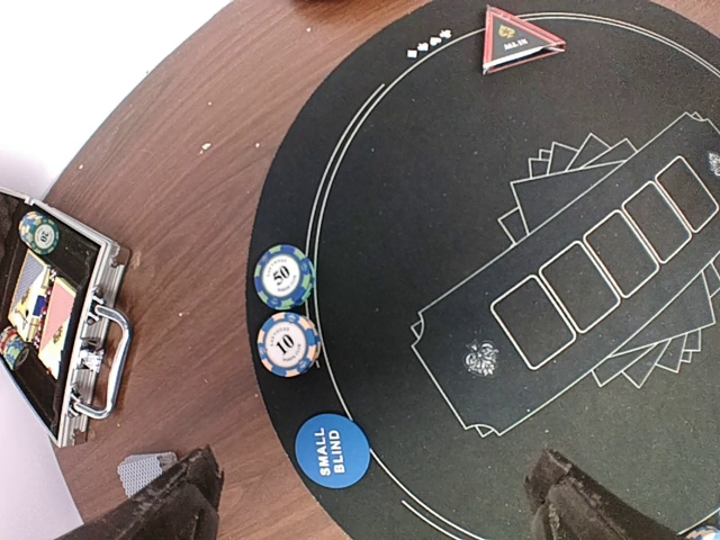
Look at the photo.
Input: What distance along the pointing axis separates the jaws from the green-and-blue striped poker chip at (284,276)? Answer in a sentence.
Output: Along the tool axis, the green-and-blue striped poker chip at (284,276) sits beyond the tool tip by 15.1 cm.
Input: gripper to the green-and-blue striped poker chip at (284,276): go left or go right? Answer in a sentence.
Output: The green-and-blue striped poker chip at (284,276) is positioned to the gripper's left.
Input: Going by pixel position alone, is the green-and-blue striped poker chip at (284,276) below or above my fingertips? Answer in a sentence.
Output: The green-and-blue striped poker chip at (284,276) appears above the fingertips in the 2D image.
